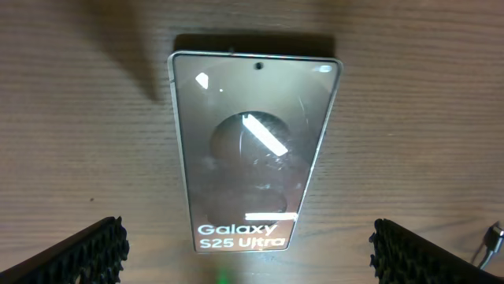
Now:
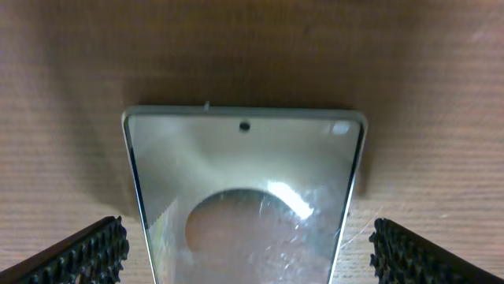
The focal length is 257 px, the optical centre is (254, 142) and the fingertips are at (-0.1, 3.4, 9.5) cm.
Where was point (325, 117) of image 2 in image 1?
[315, 60]
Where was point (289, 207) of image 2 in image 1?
[285, 125]
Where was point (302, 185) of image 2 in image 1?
[296, 109]
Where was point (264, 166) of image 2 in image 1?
[270, 95]
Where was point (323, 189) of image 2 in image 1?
[309, 112]
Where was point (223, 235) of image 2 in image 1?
[236, 146]
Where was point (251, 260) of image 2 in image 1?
[255, 164]
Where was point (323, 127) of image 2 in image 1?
[313, 67]
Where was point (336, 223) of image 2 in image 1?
[316, 138]
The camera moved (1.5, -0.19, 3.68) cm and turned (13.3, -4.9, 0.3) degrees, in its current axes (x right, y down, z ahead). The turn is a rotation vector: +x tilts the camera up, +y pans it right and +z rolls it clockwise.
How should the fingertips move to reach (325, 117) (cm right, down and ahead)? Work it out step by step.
In image 1: (315, 60)
Lens distortion: small, but the shift is too small to rely on once the turn is undone
Estimated depth ≈ 8.1 cm
Right of the camera = (x - centre x) · depth / focal length = (325 - 254) · 8.1 / 257 = 2.2 cm
Down from the camera = (y - centre y) · depth / focal length = (117 - 142) · 8.1 / 257 = -0.8 cm
Offset = (right, down, depth) - fingertips = (2.2, -0.8, 8.1) - (-0.1, 3.4, 9.5) = (2.3, -4.2, -1.4) cm
If I closed now, would that point be between the fingertips? no
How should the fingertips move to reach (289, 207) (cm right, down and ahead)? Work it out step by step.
In image 1: (285, 125)
Lens distortion: small
Corrected for the turn = (285, 125) rotated by (-13.3, 4.9, -0.3) degrees = (308, 185)
Disparity in y = 185 - 207 = -22 px
Pixels from centre = 185 - 142 = 43 px
Depth = (focal length · move down - pixels from centre · move ahead) / disparity = (257 · (-0.19) - 43 · 3.68) / (-22) = (-48.83 - 158.24) / (-22) = -207.07 / (-22) = 9.4 cm
Right of the camera = (x - centre x) · depth / focal length = (289 - 254) · 9.4 / 257 = 1.3 cm
Down from the camera = (y - centre y) · depth / focal length = (207 - 142) · 9.4 / 257 = 2.4 cm
Offset = (right, down, depth) - fingertips = (1.3, 2.4, 9.4) - (-0.1, 3.4, 9.5) = (1.4, -1.0, -0.1) cm
If I closed now, would that point be between the fingertips? yes
